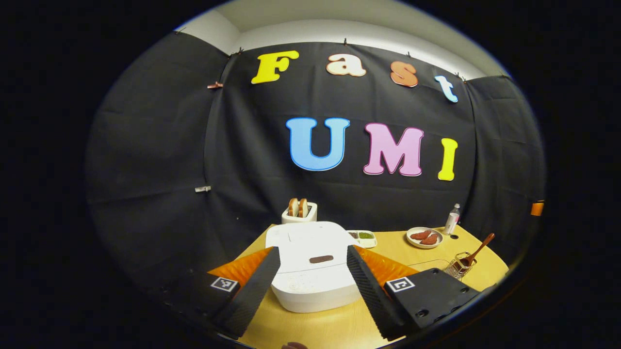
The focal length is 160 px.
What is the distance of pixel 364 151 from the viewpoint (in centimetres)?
75.8

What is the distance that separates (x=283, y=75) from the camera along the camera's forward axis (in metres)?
0.723

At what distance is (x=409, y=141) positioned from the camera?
2.242 feet

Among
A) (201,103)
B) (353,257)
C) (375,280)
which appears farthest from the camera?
(201,103)

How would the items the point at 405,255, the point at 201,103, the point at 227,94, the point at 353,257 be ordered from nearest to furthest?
1. the point at 353,257
2. the point at 405,255
3. the point at 201,103
4. the point at 227,94

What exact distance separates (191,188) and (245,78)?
83.4cm

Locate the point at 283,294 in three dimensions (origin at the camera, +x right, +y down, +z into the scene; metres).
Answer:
(-0.050, 0.229, 0.193)

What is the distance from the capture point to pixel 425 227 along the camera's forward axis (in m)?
0.662

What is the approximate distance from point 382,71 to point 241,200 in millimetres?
1251

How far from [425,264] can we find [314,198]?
25.20 inches

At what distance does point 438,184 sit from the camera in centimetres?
63.7

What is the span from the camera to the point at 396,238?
1.951 ft

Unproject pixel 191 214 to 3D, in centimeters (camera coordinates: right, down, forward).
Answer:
(-67.2, 23.1, 65.5)

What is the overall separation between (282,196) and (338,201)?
305mm

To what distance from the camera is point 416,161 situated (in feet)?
2.237

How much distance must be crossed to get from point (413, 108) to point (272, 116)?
2.596ft

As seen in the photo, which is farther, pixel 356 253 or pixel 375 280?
pixel 356 253

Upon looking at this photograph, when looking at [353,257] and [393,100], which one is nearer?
[353,257]

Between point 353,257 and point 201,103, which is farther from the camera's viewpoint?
point 201,103

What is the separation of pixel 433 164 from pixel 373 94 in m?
0.554

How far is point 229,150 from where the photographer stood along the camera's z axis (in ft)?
2.648

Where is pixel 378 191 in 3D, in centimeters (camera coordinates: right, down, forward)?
(35.0, 7.9, 76.5)

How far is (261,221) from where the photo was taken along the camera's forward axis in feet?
2.831
